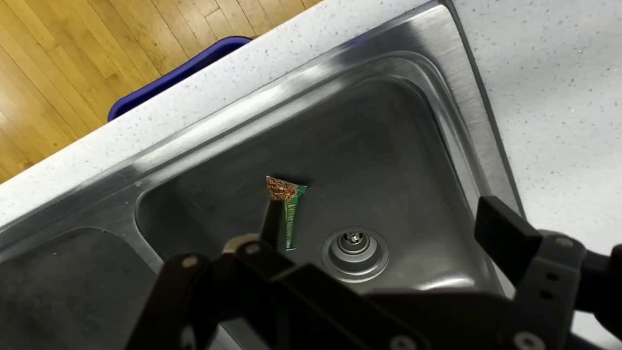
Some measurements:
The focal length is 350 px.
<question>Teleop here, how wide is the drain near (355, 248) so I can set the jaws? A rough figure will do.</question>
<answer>about 4 inches</answer>
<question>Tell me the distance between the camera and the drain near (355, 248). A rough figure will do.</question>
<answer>about 24 inches</answer>
